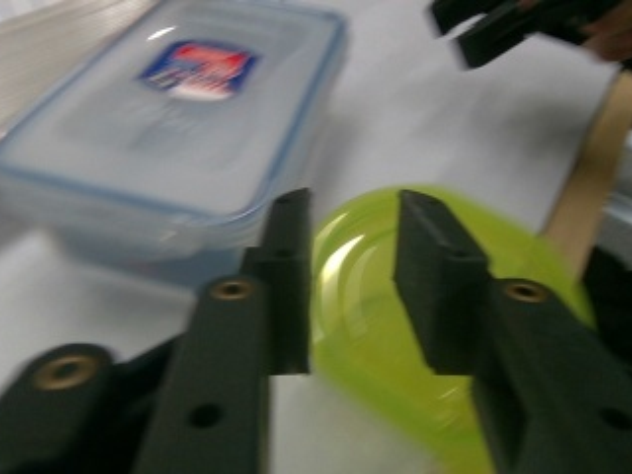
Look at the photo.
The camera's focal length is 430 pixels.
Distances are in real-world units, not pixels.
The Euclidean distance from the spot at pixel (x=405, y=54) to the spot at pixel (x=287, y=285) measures 361 mm.
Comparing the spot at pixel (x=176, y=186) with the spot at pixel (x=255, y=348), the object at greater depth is the spot at pixel (x=176, y=186).
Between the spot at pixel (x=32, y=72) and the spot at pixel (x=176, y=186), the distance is 221 mm.
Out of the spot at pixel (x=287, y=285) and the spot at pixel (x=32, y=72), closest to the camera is the spot at pixel (x=287, y=285).
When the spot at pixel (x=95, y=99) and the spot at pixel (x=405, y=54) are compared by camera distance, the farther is the spot at pixel (x=405, y=54).
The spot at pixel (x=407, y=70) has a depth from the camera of 369 mm.
